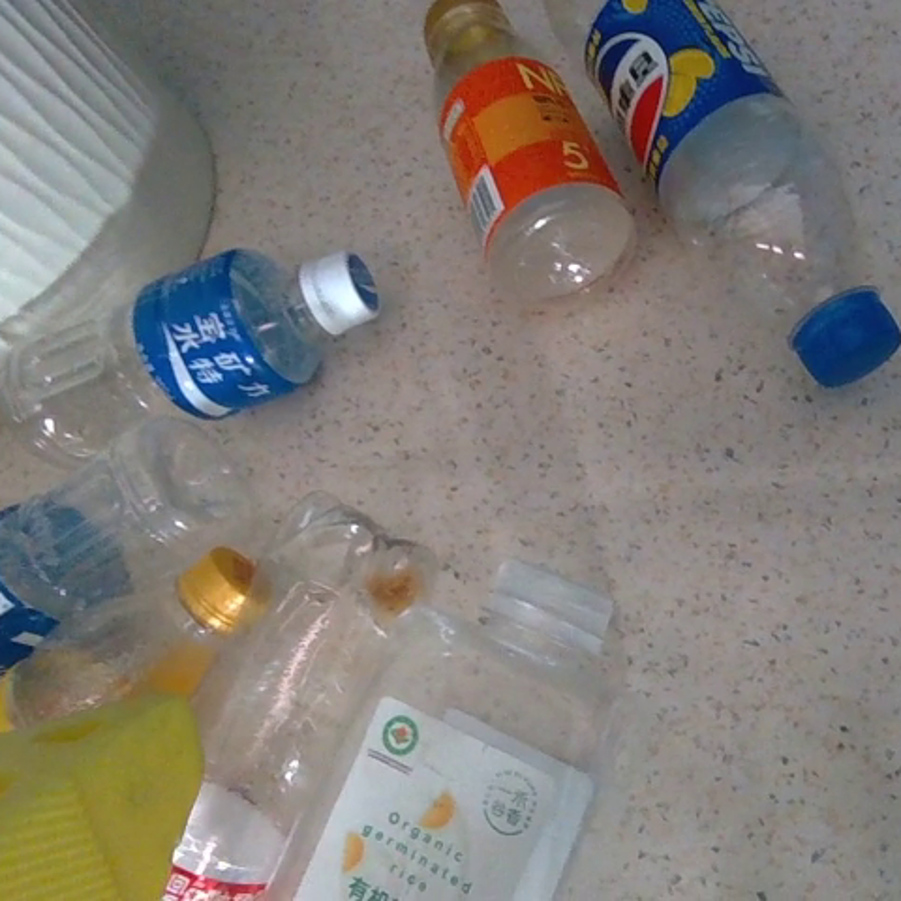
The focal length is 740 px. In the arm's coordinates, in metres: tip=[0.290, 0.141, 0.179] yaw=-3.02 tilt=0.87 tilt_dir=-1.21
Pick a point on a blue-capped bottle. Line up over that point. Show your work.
Blue-capped bottle: pixel (218, 338)
Where the gripper would land: (696, 742)
Gap right in the picture ≈ -0.164 m
Gap up in the picture ≈ 0.147 m
Picture right, in the arm's axes = (cos(yaw), sin(yaw)) = (cos(-3.02), sin(-3.02)) = (-0.993, -0.121)
Picture up, in the arm's axes = (-sin(yaw), cos(yaw)) = (0.121, -0.993)
Move = gap right * picture right + gap up * picture up = -0.164 * (-0.993, -0.121) + 0.147 * (0.121, -0.993) = (0.181, -0.126) m
New position = tip + move = (0.290, 0.141) + (0.181, -0.126) = (0.471, 0.015) m
Length of the move = sqrt(0.181^2 + (-0.126)^2) = 0.221 m
Already lined up (within 0.02 m)? 0.221 >= 0.02, so no
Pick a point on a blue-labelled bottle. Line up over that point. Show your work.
Blue-labelled bottle: pixel (143, 507)
Where the gripper would land: (696, 742)
Gap right in the picture ≈ -0.189 m
Gap up in the picture ≈ 0.083 m
Picture right, in the arm's axes = (cos(yaw), sin(yaw)) = (cos(-3.02), sin(-3.02)) = (-0.993, -0.121)
Picture up, in the arm's axes = (-sin(yaw), cos(yaw)) = (0.121, -0.993)
Move = gap right * picture right + gap up * picture up = -0.189 * (-0.993, -0.121) + 0.083 * (0.121, -0.993) = (0.198, -0.060) m
New position = tip + move = (0.290, 0.141) + (0.198, -0.060) = (0.488, 0.081) m
Length of the move = sqrt(0.198^2 + (-0.060)^2) = 0.207 m
Already lined up (within 0.02 m)? 0.207 >= 0.02, so no
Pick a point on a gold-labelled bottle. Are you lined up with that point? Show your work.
Gold-labelled bottle: pixel (552, 220)
Where the gripper would land: (696, 742)
Gap right in the picture ≈ -0.029 m
Gap up in the picture ≈ 0.172 m
Picture right, in the arm's axes = (cos(yaw), sin(yaw)) = (cos(-3.02), sin(-3.02)) = (-0.993, -0.121)
Picture up, in the arm's axes = (-sin(yaw), cos(yaw)) = (0.121, -0.993)
Move = gap right * picture right + gap up * picture up = -0.029 * (-0.993, -0.121) + 0.172 * (0.121, -0.993) = (0.050, -0.167) m
New position = tip + move = (0.290, 0.141) + (0.050, -0.167) = (0.340, -0.026) m
Length of the move = sqrt(0.050^2 + (-0.167)^2) = 0.174 m
Lined up (within 0.02 m)? 0.174 >= 0.02, so no
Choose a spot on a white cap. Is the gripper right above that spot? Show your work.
White cap: pixel (340, 291)
Where the gripper would land: (696, 742)
Gap right in the picture ≈ -0.121 m
Gap up in the picture ≈ 0.169 m
Picture right, in the arm's axes = (cos(yaw), sin(yaw)) = (cos(-3.02), sin(-3.02)) = (-0.993, -0.121)
Picture up, in the arm's axes = (-sin(yaw), cos(yaw)) = (0.121, -0.993)
Move = gap right * picture right + gap up * picture up = -0.121 * (-0.993, -0.121) + 0.169 * (0.121, -0.993) = (0.141, -0.153) m
New position = tip + move = (0.290, 0.141) + (0.141, -0.153) = (0.431, -0.012) m
Length of the move = sqrt(0.141^2 + (-0.153)^2) = 0.208 m
Lined up (within 0.02 m)? 0.208 >= 0.02, so no
